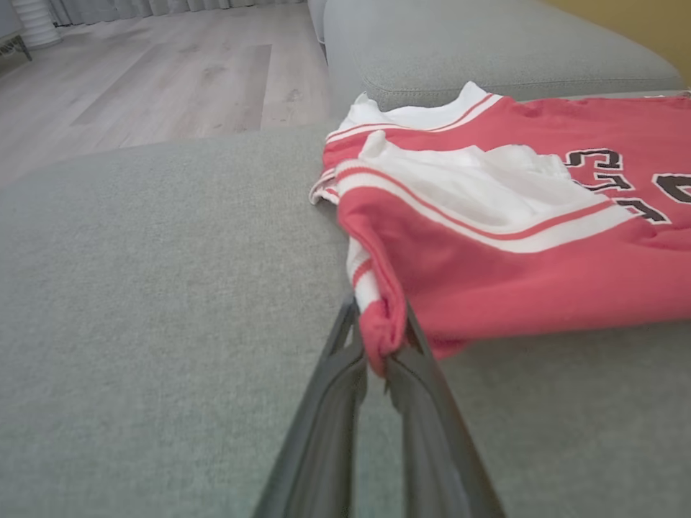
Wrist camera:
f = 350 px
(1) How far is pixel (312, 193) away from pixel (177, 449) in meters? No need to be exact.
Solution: 0.16
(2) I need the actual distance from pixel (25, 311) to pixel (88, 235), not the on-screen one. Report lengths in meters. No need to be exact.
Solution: 0.06
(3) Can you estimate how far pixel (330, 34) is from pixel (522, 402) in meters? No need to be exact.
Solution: 1.12
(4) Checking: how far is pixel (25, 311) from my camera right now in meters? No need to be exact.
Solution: 0.19
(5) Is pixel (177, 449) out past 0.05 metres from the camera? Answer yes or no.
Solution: Yes.
